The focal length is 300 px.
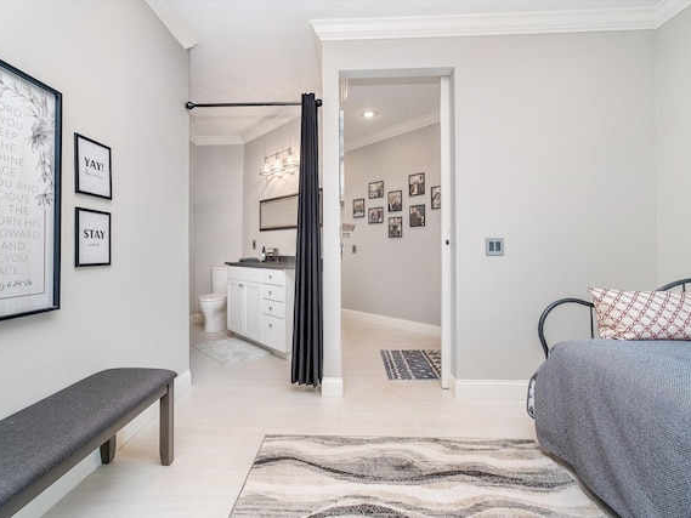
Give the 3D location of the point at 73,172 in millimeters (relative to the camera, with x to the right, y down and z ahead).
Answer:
(-1234, -390, 1326)

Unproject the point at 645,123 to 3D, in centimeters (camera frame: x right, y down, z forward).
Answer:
(203, -92, 214)

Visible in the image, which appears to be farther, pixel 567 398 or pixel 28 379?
pixel 567 398

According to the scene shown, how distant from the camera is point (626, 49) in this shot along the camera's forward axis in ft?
7.06

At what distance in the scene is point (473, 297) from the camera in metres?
2.21

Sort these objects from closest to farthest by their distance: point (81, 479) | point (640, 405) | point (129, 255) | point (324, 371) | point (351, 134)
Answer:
point (640, 405) → point (81, 479) → point (129, 255) → point (324, 371) → point (351, 134)

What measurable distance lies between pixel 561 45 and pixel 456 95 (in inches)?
30.8

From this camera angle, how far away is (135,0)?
171cm

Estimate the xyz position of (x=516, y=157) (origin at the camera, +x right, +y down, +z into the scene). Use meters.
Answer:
(1.19, -0.71, 2.18)

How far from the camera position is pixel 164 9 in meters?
1.91

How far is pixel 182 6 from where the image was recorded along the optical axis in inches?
76.7

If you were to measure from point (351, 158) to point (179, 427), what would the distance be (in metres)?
4.09

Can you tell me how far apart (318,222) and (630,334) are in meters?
1.82

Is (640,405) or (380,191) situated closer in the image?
(640,405)

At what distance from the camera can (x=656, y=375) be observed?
3.53ft

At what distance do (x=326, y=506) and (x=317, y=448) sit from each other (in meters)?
0.37

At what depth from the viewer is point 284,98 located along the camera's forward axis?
3.30 meters

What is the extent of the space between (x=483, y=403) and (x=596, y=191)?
1.66m

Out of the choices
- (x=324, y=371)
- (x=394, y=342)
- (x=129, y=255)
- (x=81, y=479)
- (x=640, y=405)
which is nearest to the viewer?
(x=640, y=405)

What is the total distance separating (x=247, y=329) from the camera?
3.27 m

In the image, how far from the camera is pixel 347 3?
1.97m

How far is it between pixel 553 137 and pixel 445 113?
0.76 metres

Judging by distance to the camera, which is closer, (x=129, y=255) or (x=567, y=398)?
(x=567, y=398)
